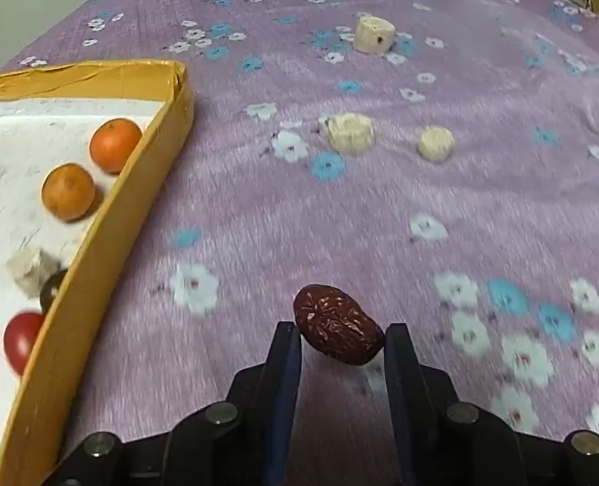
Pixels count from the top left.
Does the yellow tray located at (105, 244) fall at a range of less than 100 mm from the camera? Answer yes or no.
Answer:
no
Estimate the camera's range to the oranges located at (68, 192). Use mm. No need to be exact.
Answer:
The depth is 191 mm.
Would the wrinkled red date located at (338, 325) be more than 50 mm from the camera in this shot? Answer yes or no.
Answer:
yes
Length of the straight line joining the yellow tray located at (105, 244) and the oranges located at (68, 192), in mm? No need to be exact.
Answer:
Somewhere around 56 mm.
